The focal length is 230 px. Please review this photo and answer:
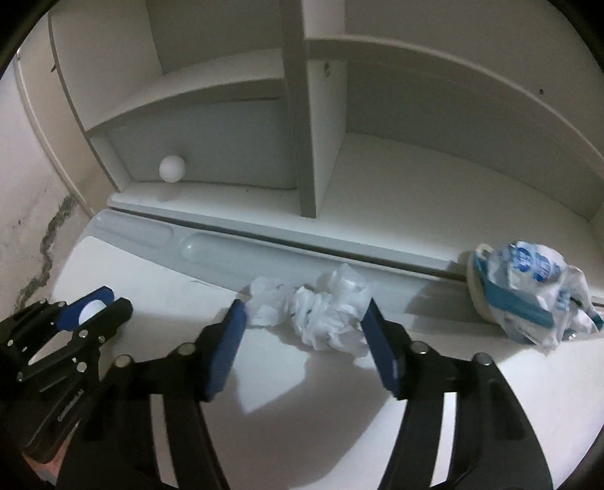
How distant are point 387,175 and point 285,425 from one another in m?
0.215

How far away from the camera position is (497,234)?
0.157 m

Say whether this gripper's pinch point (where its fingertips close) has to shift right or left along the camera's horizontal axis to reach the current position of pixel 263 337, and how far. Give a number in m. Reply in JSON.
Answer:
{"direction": "left", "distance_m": 0.025}

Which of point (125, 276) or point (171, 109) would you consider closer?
point (171, 109)

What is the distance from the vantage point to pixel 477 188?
7.56 inches

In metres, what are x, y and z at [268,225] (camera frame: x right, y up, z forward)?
(-0.026, 0.016, 0.175)

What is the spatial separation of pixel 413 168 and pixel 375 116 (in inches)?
2.98

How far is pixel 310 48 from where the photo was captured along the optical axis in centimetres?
7.9

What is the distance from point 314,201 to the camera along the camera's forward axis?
166 mm

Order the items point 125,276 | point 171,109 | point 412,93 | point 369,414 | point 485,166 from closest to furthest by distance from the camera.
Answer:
point 369,414 → point 171,109 → point 125,276 → point 412,93 → point 485,166

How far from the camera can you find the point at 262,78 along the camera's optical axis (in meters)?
0.104

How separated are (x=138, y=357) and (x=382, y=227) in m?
0.205

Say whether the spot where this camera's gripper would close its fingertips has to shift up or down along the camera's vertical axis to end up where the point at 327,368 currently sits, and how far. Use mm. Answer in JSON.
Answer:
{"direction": "down", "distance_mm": 31}

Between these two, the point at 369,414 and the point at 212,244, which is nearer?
the point at 369,414

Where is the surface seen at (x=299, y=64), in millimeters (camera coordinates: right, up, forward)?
(-2, 89, 87)

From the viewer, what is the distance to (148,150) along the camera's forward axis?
0.588 ft

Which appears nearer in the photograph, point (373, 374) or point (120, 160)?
point (373, 374)

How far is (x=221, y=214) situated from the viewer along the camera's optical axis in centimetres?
18.5

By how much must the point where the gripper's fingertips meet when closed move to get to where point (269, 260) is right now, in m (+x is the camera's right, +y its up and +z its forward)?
(-0.025, 0.027, 0.031)

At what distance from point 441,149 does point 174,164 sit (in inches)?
11.39

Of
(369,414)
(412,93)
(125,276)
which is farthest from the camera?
(412,93)

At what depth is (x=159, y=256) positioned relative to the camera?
167mm

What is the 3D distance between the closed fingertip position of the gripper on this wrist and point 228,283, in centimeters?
5.8

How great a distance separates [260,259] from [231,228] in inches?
1.53

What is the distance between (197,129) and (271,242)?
0.107m

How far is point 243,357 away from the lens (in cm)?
12.2

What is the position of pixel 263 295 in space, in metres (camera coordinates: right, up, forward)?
(-0.021, -0.026, 0.120)
